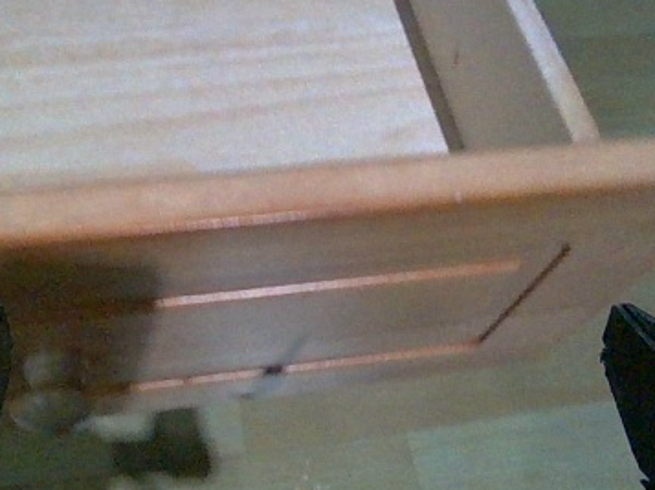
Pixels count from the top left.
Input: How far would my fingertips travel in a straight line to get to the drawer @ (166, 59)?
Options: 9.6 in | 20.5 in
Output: 9.6 in
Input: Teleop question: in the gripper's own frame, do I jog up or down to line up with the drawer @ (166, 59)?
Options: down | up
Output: down
